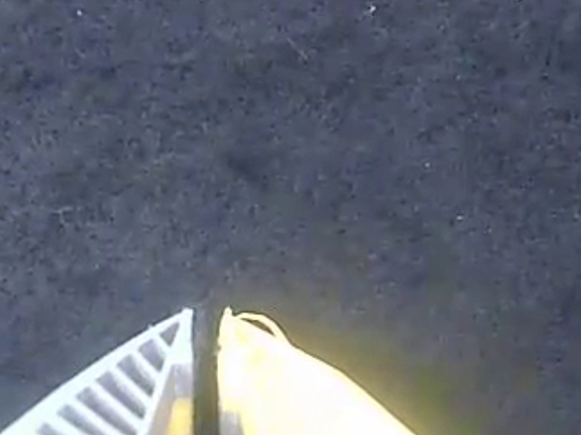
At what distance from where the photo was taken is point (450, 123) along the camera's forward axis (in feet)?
0.48

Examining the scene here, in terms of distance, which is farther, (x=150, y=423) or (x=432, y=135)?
(x=432, y=135)

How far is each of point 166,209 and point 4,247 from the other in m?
0.03

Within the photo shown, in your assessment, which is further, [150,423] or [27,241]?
[27,241]

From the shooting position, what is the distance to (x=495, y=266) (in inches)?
5.61

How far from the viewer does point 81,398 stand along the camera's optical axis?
4.16 inches

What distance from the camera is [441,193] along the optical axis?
0.14 m

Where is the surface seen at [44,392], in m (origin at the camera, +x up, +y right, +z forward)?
(-0.030, -0.042, 0.140)

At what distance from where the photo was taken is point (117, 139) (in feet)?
0.48

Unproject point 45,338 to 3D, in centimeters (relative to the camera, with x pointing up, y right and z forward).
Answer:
(-2.1, -4.2, 14.2)

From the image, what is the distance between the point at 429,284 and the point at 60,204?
0.218 ft

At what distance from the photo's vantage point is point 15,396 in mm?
140

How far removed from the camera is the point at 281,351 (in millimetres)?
118

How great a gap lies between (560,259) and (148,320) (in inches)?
2.84

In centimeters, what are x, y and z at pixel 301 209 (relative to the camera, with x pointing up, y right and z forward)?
(0.1, 0.2, 14.4)

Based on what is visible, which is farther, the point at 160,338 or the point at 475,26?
the point at 475,26

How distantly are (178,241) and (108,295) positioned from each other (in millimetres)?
15

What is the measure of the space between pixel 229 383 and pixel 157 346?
0.01 metres

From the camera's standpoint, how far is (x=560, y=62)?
0.15m

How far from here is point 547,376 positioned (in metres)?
0.14

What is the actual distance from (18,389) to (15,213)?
0.03 m
